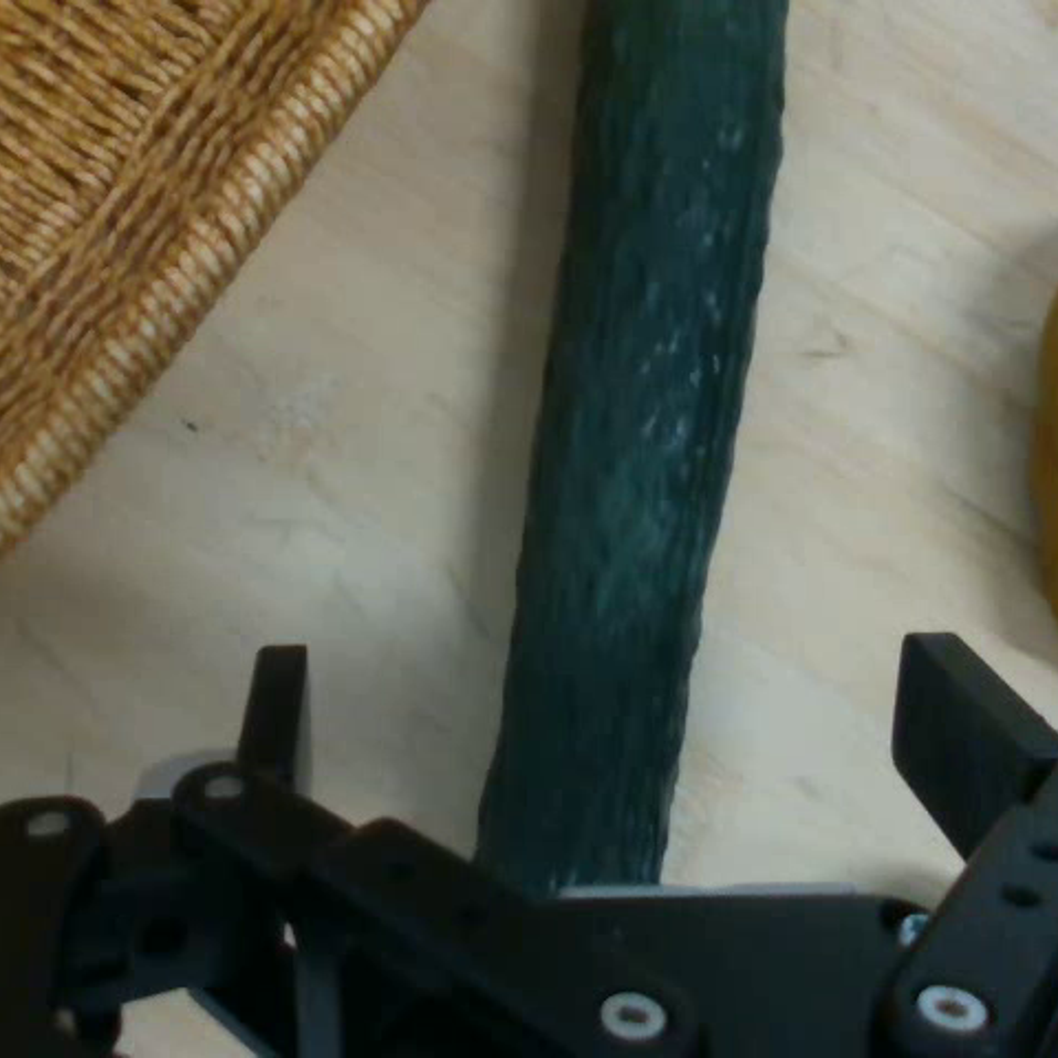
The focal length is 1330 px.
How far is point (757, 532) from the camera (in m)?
0.274
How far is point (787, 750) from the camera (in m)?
0.270
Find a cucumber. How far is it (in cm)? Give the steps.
Position in the image: (677, 148)
Edges: (538, 431), (732, 457)
Size in the image = sqrt((732 - 538)**2 + (457 - 431)**2) = 196 px
Real size ~ 3.5 cm
Depth = focal length * real size / size in the image = 1330 * 3.5 / 196 = 23.8 cm
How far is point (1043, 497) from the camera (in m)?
0.263
